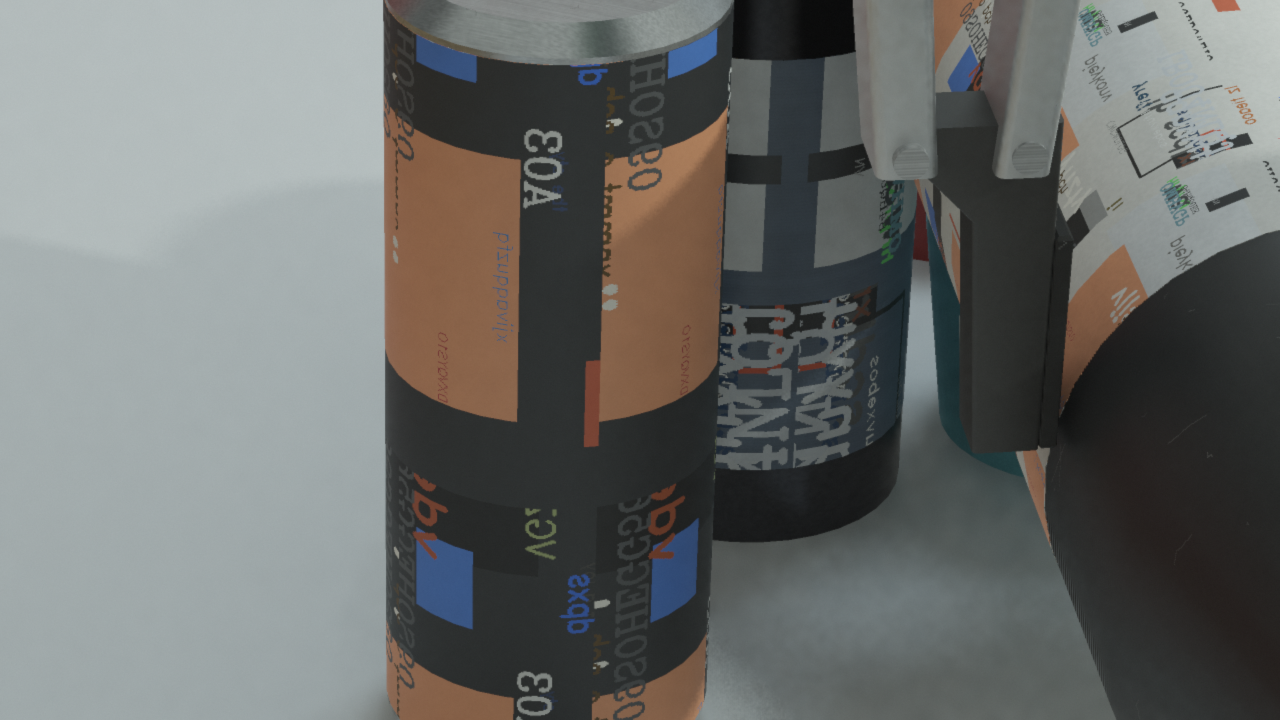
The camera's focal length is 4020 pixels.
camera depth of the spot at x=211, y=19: 0.918 metres
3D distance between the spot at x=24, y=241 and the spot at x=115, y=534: 0.119 metres
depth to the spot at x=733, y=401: 0.706 metres
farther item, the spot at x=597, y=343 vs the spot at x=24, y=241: the spot at x=24, y=241
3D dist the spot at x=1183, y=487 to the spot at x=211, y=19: 0.463 metres
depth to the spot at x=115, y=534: 0.716 metres
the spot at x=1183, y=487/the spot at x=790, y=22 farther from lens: the spot at x=790, y=22
